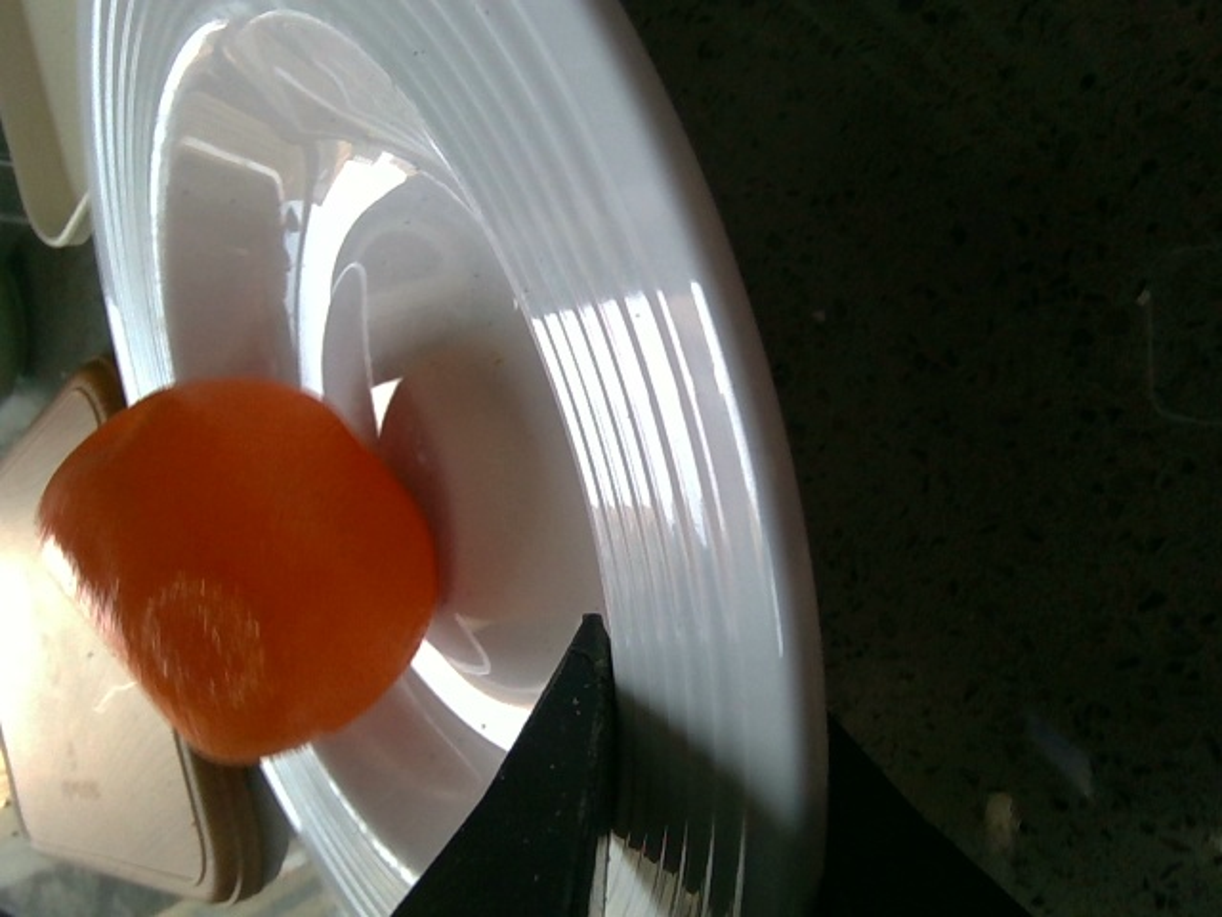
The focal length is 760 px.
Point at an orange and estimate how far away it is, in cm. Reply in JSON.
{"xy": [252, 562], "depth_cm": 12.8}
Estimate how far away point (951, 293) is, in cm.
10.5
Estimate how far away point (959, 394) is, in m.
0.107
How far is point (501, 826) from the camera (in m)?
0.065
